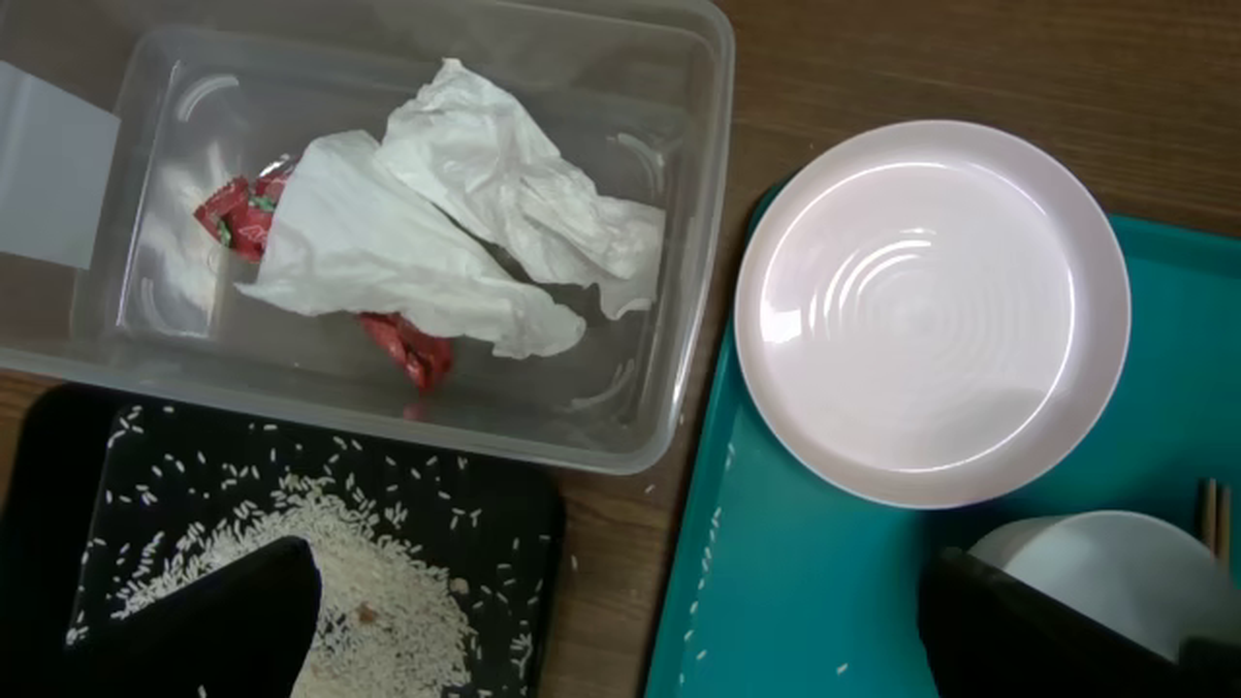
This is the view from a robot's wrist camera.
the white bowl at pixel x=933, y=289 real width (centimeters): 18.6
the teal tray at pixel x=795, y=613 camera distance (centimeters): 32.2
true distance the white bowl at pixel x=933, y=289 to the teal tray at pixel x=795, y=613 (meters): 0.181
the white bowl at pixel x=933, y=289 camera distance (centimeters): 32.3
